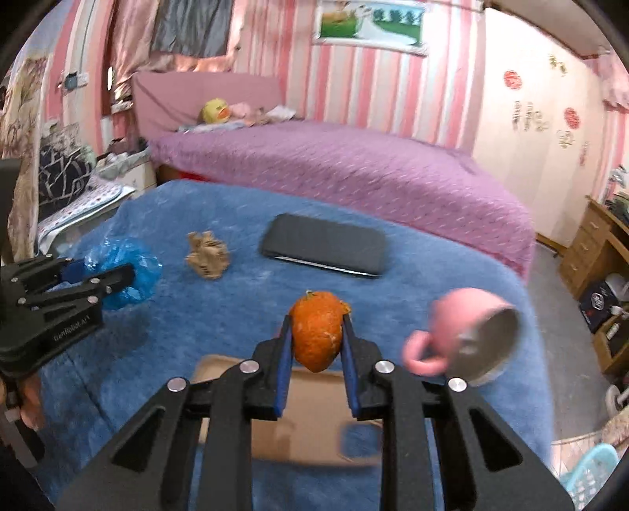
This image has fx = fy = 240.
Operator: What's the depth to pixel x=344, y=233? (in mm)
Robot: 313 millimeters
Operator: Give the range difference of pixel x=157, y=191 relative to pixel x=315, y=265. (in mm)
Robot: 144 millimeters
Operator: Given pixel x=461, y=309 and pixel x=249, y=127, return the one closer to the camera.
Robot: pixel x=461, y=309
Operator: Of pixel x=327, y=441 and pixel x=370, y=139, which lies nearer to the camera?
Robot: pixel x=327, y=441
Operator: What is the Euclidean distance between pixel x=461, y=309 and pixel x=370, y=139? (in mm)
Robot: 1507 millimeters
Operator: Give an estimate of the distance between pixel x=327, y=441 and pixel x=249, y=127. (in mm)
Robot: 1876 millimeters
